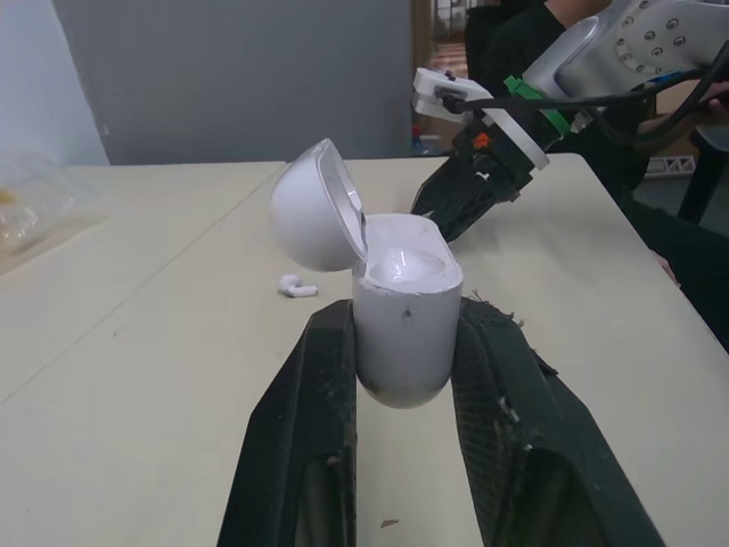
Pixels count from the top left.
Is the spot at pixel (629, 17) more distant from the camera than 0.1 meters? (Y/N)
Y
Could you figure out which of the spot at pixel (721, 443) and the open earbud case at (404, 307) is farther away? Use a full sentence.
Comparing how far the spot at pixel (721, 443) and the open earbud case at (404, 307) are from the camera, the farther is the spot at pixel (721, 443).
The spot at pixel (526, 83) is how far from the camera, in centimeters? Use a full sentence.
Relative to the camera, the spot at pixel (526, 83) sits at a depth of 31.1 centimeters.
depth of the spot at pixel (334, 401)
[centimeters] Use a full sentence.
The camera is separated from the spot at pixel (334, 401) by 6.5 centimeters.
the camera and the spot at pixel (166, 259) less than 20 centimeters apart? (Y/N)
N
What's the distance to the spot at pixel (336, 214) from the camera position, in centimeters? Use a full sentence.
In this image, the depth of the spot at pixel (336, 214) is roughly 7.9 centimeters.
